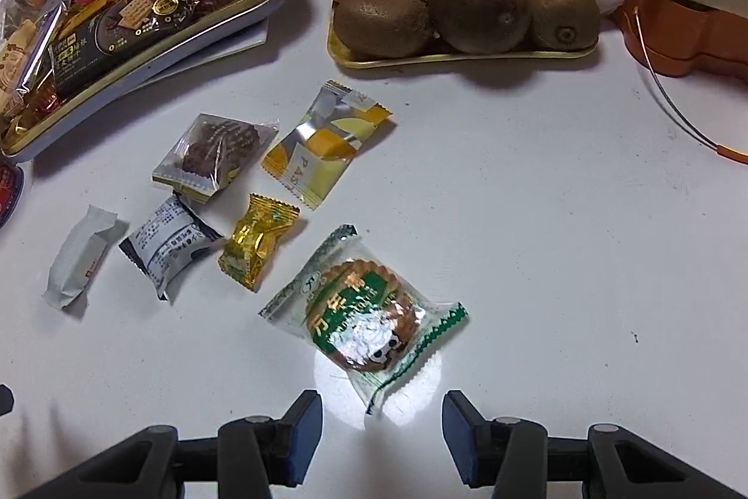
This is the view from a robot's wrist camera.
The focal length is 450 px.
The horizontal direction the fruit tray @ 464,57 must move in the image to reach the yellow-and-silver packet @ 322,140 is left.
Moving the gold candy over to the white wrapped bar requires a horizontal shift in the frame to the left.
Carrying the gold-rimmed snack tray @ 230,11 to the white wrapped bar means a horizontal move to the left in the frame.
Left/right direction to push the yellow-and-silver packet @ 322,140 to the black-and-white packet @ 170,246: left.
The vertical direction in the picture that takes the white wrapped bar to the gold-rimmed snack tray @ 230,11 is up.
